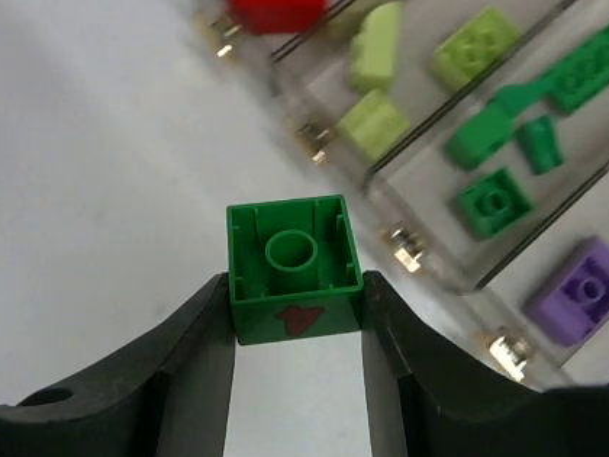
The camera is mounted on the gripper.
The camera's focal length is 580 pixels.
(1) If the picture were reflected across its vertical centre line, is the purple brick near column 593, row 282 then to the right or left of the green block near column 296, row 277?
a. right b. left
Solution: b. left
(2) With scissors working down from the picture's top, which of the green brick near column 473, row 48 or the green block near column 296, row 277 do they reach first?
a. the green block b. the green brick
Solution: b. the green brick
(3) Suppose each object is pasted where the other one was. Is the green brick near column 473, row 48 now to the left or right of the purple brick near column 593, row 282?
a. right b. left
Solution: a. right
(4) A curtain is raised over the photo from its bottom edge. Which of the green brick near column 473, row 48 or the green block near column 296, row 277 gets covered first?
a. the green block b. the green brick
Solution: a. the green block
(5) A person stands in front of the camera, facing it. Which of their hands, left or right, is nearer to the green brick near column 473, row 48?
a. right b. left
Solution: b. left
